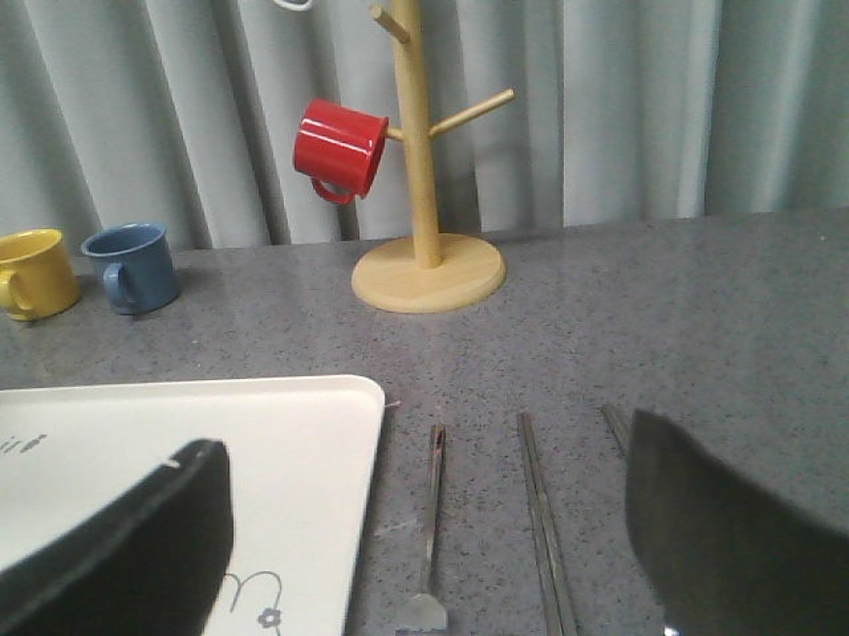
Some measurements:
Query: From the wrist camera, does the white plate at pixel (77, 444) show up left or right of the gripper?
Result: left
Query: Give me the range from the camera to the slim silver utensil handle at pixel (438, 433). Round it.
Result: about 43 centimetres
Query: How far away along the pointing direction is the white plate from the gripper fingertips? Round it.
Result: about 29 centimetres
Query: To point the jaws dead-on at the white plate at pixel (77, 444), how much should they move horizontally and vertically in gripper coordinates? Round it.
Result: 24 centimetres left, 18 centimetres down
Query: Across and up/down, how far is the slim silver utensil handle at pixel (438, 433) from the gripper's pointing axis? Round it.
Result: 1 centimetre to the right, then 16 centimetres down
